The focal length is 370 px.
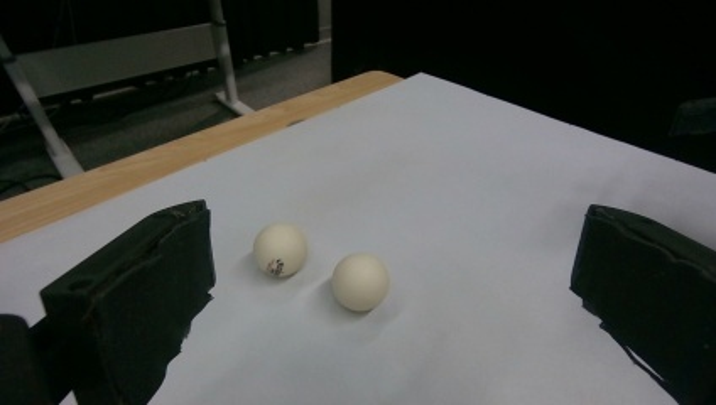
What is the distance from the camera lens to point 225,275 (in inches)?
10.97

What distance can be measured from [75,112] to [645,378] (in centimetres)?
220.9

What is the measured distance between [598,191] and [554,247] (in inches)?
4.66

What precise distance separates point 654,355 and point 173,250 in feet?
0.303

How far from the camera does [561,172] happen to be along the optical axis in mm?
414

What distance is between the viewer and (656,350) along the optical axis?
0.218 feet

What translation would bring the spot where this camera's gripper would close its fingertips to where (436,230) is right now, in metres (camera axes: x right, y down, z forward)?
(0.061, 0.017, 0.217)

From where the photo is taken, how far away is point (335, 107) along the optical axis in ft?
1.799

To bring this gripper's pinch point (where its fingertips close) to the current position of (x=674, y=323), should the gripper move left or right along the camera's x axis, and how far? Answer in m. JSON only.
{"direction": "right", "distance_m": 0.046}

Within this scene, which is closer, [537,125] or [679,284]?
[679,284]

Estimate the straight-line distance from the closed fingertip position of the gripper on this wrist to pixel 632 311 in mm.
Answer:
63

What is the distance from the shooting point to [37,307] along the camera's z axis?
0.816 feet

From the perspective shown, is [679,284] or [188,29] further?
[188,29]

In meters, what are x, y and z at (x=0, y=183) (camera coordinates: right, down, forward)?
(-1.289, -0.071, 1.315)

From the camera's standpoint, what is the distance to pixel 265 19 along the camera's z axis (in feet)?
7.557

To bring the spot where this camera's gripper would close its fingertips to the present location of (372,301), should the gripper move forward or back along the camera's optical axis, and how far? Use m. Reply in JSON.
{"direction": "forward", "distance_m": 0.132}

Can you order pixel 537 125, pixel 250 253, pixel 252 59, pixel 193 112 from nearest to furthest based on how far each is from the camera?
pixel 250 253 → pixel 537 125 → pixel 193 112 → pixel 252 59

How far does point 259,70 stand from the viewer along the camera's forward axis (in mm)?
2282

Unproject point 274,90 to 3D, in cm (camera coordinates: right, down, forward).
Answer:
(-47.2, -63.5, 206.3)

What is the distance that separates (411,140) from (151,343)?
16.30 inches

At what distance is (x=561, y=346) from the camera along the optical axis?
0.816 ft

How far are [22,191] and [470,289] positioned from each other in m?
1.635

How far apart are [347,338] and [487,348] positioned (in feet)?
0.309

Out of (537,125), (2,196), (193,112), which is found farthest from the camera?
(193,112)

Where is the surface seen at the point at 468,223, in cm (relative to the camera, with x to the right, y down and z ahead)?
(10.2, 1.9, 34.0)

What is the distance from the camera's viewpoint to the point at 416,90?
0.571 meters

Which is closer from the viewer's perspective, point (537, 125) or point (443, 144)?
point (443, 144)
